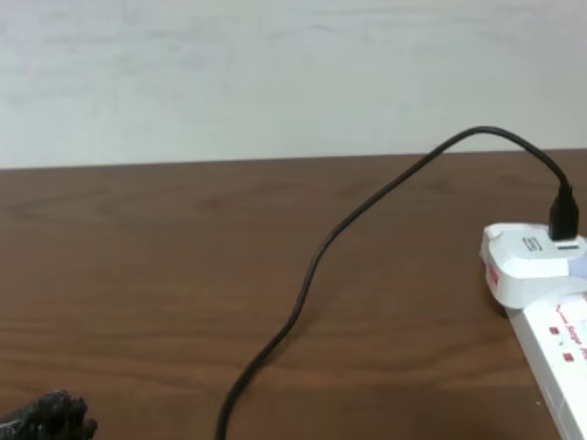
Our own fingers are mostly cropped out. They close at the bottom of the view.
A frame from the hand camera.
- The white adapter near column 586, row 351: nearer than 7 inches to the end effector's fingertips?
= nope
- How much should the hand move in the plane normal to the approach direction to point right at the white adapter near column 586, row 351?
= right by 5.5 inches, then down by 4.3 inches
